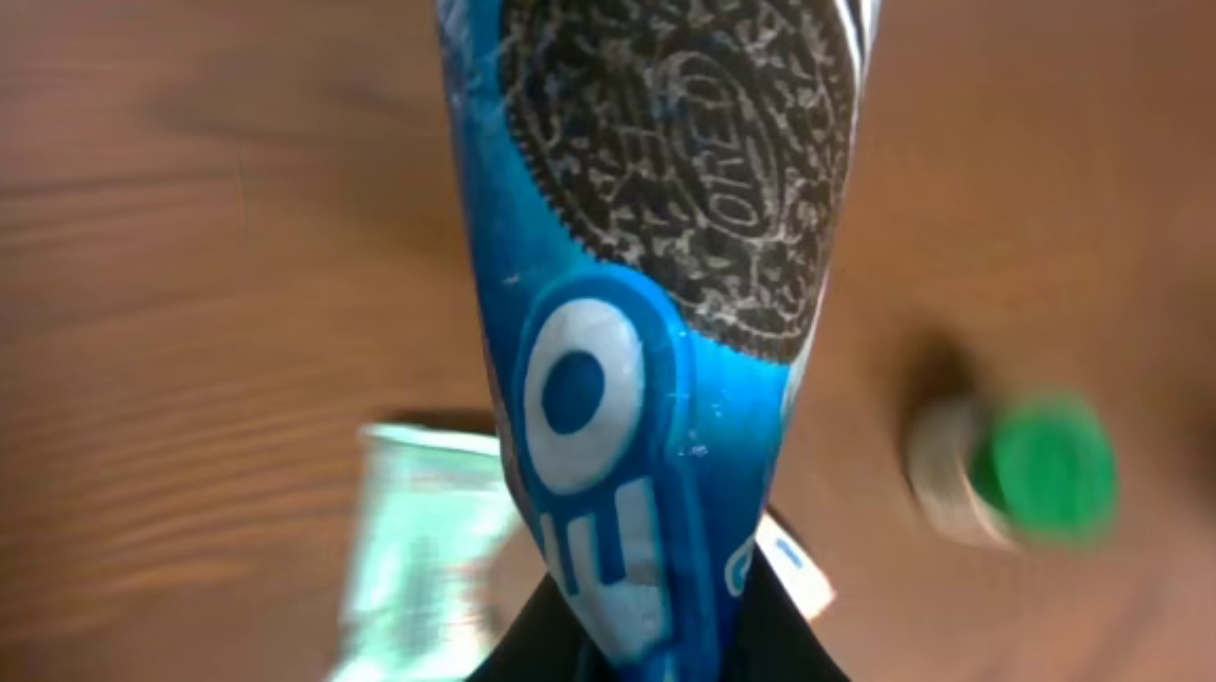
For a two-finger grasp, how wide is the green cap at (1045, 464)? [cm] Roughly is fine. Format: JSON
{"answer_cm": 7}
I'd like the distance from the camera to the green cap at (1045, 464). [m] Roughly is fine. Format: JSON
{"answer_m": 0.32}
